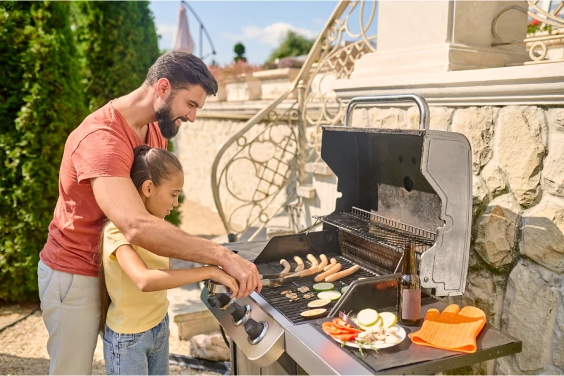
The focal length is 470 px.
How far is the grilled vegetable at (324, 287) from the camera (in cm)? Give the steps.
Endpoints: (312, 288), (334, 285)
Actual span ≈ 10.6 cm
Span in pixels = √((334 − 312)² + (288 − 285)²) = 22 px
Distance = focal length × actual span ÷ span in pixels = 470 × 10.6 ÷ 22 = 226.5 cm
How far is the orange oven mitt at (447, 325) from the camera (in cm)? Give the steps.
Endpoints: (408, 335), (476, 346)
Actual span ≈ 26.3 cm
Span in pixels = √((476 − 408)² + (346 − 335)²) = 69 px
Distance = focal length × actual span ÷ span in pixels = 470 × 26.3 ÷ 69 = 179.1 cm
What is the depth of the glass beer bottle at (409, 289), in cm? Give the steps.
Endpoints: (409, 242), (409, 325)
Actual span ≈ 34.0 cm
Span in pixels = 325 − 242 = 83 px
Distance = focal length × actual span ÷ span in pixels = 470 × 34.0 ÷ 83 = 192.5 cm
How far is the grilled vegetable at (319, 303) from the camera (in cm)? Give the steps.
Endpoints: (307, 305), (331, 301)
Actual span ≈ 10.8 cm
Span in pixels = √((331 − 307)² + (305 − 301)²) = 24 px
Distance = focal length × actual span ÷ span in pixels = 470 × 10.8 ÷ 24 = 211.5 cm
